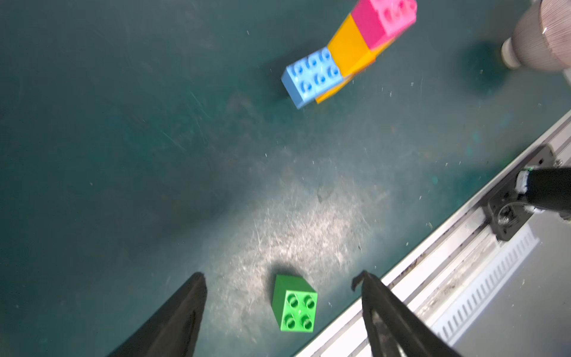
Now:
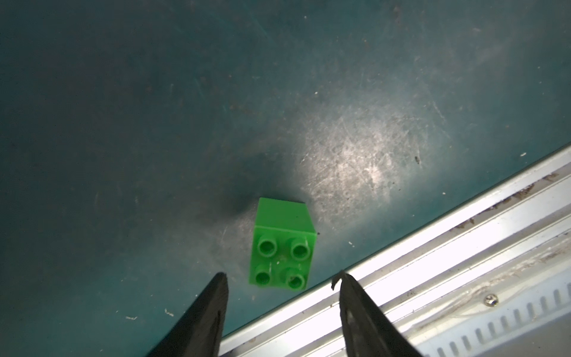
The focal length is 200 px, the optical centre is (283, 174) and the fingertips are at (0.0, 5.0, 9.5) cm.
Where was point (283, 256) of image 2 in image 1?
[302, 307]
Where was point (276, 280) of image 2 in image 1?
[298, 325]
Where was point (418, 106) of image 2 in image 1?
[356, 219]
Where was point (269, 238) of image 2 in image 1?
[294, 296]
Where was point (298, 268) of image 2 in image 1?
[310, 315]
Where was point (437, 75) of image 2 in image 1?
[363, 205]
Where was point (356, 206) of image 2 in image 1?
[331, 278]
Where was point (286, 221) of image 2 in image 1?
[299, 286]
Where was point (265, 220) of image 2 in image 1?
[288, 286]
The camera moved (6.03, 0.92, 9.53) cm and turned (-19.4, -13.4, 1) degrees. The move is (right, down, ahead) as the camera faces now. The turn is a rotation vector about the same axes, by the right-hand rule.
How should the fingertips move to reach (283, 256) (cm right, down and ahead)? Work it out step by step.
In image 1: (302, 307)
Lens distortion: small
Without the rotation = (302, 307) rotated by (19.4, 13.4, -1) degrees = (347, 228)
Disparity in x = 347 - 283 = 64 px
Pixels from centre = 347 - 283 = 64 px
Depth = (focal length * move right - pixels from centre * move ahead) / disparity = (200 * 6.03 - 64 * 9.53) / 64 = (1206 - 609.92) / 64 = 596.08 / 64 = 9.3 cm
Right of the camera ≈ 0.0 cm
Down from the camera ≈ 3.6 cm
From the fingertips = (right, down, depth) - fingertips = (0.0, 3.6, 9.3) - (0.0, 5.0, 9.5) = (0.0, -1.4, -0.2) cm
Between the fingers? maybe
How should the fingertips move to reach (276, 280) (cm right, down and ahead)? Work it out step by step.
In image 1: (298, 325)
Lens distortion: small
Without the rotation = (298, 325) rotated by (19.4, 13.4, -1) degrees = (342, 241)
Disparity in x = 342 - 276 = 66 px
Pixels from centre = 342 - 283 = 59 px
Depth = (focal length * move right - pixels from centre * move ahead) / disparity = (200 * 6.03 - 59 * 9.53) / 66 = (1206 - 562.27) / 66 = 643.73 / 66 = 9.8 cm
Right of the camera ≈ -0.3 cm
Down from the camera ≈ 4.9 cm
From the fingertips = (right, down, depth) - fingertips = (-0.3, 4.9, 9.8) - (0.0, 5.0, 9.5) = (-0.3, -0.1, 0.3) cm
Between the fingers? yes
